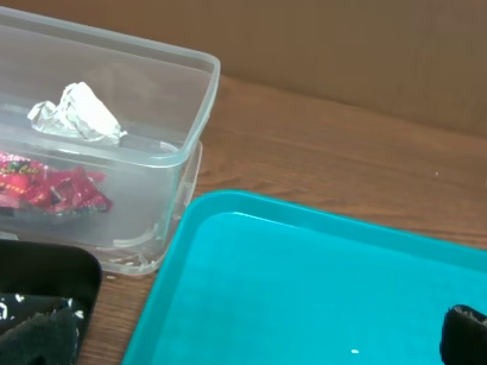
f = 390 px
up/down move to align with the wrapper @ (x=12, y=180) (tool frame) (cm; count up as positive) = -3
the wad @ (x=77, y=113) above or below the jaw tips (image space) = above
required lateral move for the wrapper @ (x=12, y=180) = left
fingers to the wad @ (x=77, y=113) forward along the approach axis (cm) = 25
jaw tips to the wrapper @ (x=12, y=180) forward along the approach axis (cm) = 15
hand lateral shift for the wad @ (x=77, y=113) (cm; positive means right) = -16
